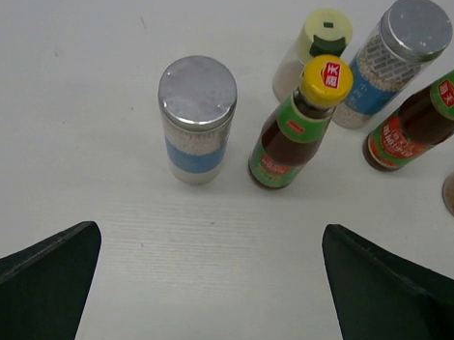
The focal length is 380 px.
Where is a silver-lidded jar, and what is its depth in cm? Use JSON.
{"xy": [197, 119], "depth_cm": 26.2}
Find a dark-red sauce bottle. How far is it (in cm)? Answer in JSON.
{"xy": [298, 124], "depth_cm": 26.9}
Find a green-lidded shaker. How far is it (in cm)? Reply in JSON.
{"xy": [316, 46], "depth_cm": 34.2}
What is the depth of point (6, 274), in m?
0.09
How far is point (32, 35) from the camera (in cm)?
43.6
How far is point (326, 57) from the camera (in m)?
0.24
